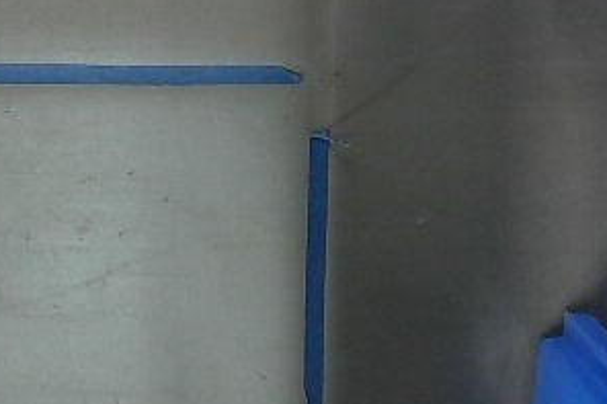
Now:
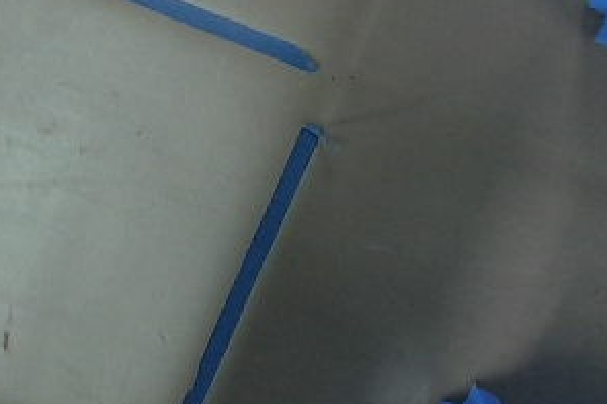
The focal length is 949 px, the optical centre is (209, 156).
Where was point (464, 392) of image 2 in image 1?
[560, 322]
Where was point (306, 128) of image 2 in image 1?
[314, 136]
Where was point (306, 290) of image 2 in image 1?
[374, 282]
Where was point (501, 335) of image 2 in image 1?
[574, 255]
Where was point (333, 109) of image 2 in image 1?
[332, 110]
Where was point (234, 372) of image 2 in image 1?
[339, 382]
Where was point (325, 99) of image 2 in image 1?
[321, 103]
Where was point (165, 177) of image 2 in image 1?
[205, 229]
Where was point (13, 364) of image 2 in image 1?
out of view
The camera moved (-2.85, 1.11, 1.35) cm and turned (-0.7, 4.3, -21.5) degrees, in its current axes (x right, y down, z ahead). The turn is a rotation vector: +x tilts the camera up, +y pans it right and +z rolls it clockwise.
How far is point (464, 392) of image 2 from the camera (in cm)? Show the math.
Same point in image 1: (560, 322)
Lens distortion: small
Corrected for the turn = (560, 322) rotated by (0.7, -4.3, 21.5) degrees = (402, 408)
Shift in x = 402 − 464 = -62 px
Pixels from centre = 402 − 209 = 193 px
Depth = (focal length × move right − pixels from centre × move ahead) / shift = (949 × (-2.85) − 193 × 1.35) / (-62) = (-2704.65 − 260.55) / (-62) = -2965.2 / (-62) = 47.8 cm
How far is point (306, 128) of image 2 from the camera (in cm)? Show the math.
Same point in image 1: (314, 136)
Lens distortion: small
Corrected for the turn = (314, 136) rotated by (0.7, -4.3, 21.5) degrees = (246, 151)
Shift in x = 246 − 306 = -60 px
Pixels from centre = 246 − 209 = 37 px
Depth = (focal length × move right − pixels from centre × move ahead) / shift = (949 × (-2.85) − 37 × 1.35) / (-60) = (-2704.65 − 49.95) / (-60) = -2754.6 / (-60) = 45.9 cm
